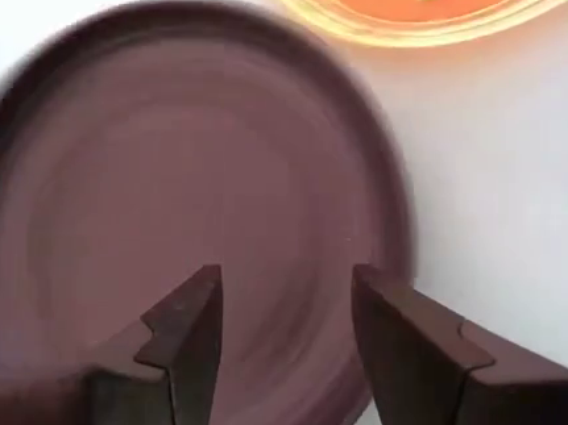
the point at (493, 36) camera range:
17.3 cm
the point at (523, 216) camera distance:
15.9 cm
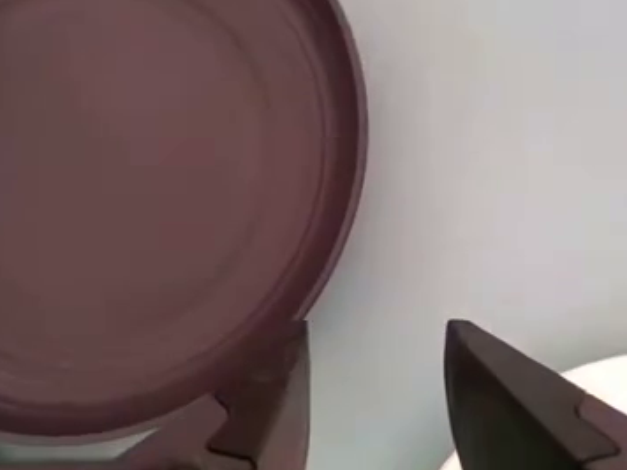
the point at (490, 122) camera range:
20.6 cm
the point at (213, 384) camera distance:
19.8 cm
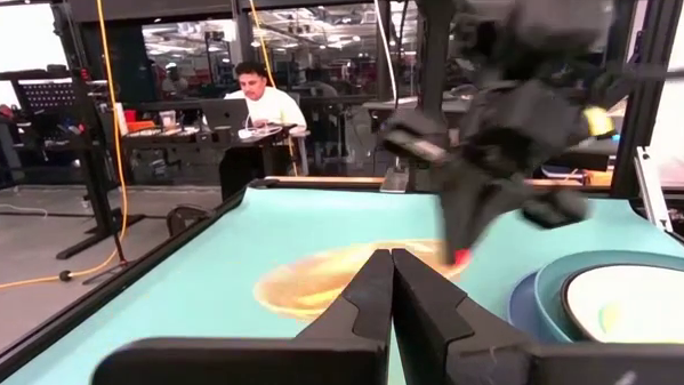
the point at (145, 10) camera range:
327.7 cm
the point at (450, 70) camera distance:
58.6 cm
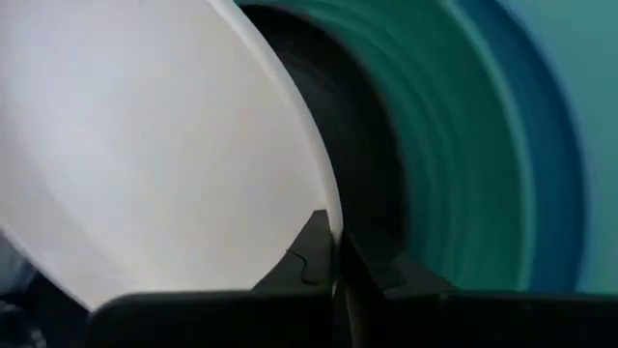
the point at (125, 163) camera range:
14.2 cm
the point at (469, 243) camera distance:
13.6 cm
